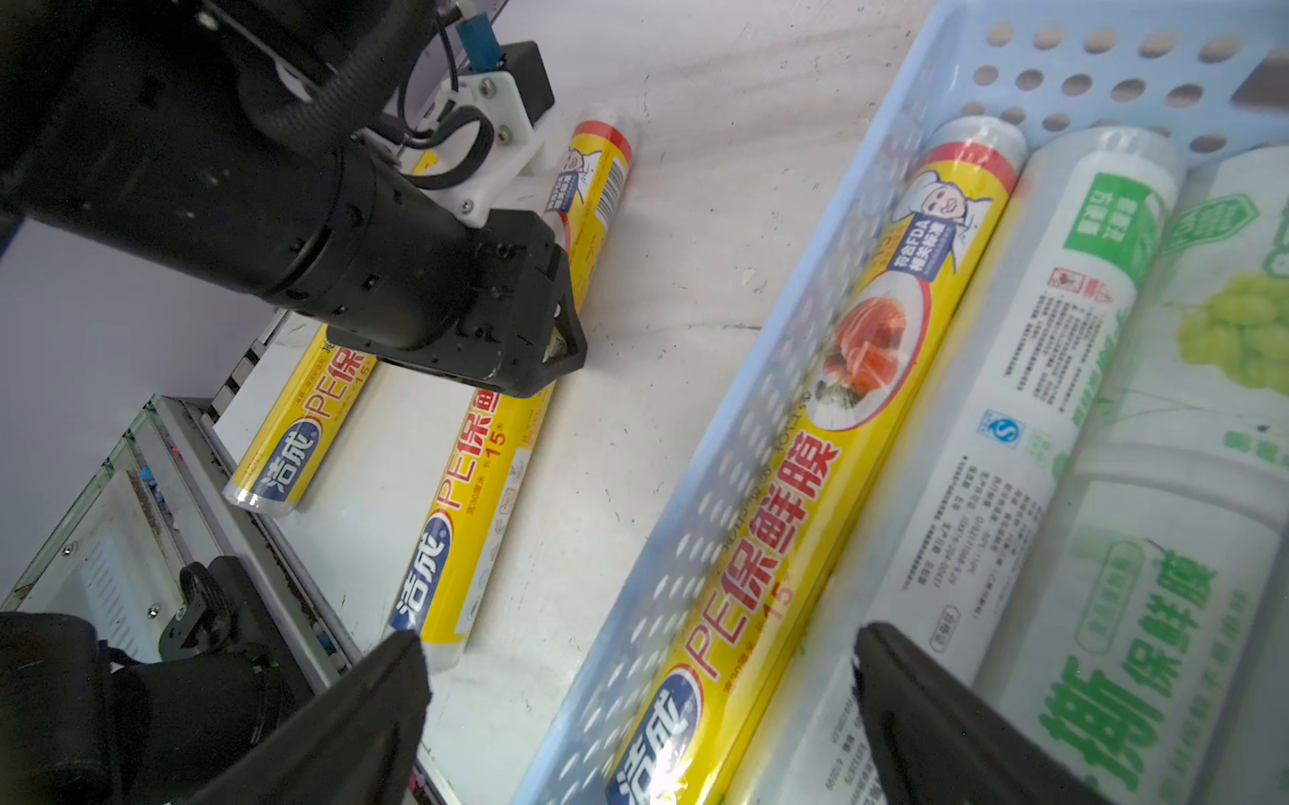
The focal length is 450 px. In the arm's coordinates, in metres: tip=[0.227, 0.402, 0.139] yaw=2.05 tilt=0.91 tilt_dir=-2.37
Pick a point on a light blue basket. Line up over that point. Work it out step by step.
Light blue basket: at (1148, 62)
Spot straight below the gripper: (715, 628)
Error right in the image ≈ 0.165 m
Error up in the image ≈ 0.169 m
Image right, in the arm's axes = (cos(yaw), sin(yaw)) = (cos(2.05), sin(2.05)) = (-0.461, 0.887)
Image up, in the arm's axes = (-sin(yaw), cos(yaw)) = (-0.887, -0.461)
Move = error right × image right + error up × image up = 0.165 × (-0.461, 0.887) + 0.169 × (-0.887, -0.461) = (-0.226, 0.068) m
Goal = tip + move = (0.227, 0.402) + (-0.226, 0.068) = (0.001, 0.470) m
Length of the move = √((-0.226)² + 0.068²) = 0.236 m
Lined up before the move (within 0.02 m)? 0.236 ≥ 0.02, so no
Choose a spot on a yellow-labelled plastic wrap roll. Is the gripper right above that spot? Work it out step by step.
Yellow-labelled plastic wrap roll: at (722, 669)
Spot straight below the gripper: (715, 628)
Error right in the image ≈ 0.002 m
Error up in the image ≈ -0.011 m
Image right, in the arm's axes = (cos(yaw), sin(yaw)) = (cos(2.05), sin(2.05)) = (-0.461, 0.887)
Image up, in the arm's axes = (-sin(yaw), cos(yaw)) = (-0.887, -0.461)
Move = error right × image right + error up × image up = 0.002 × (-0.461, 0.887) + (-0.011) × (-0.887, -0.461) = (0.009, 0.007) m
Goal = tip + move = (0.227, 0.402) + (0.009, 0.007) = (0.236, 0.409) m
Length of the move = √(0.009² + 0.007²) = 0.011 m
Lined up (within 0.02 m)? 0.011 < 0.02, so yes
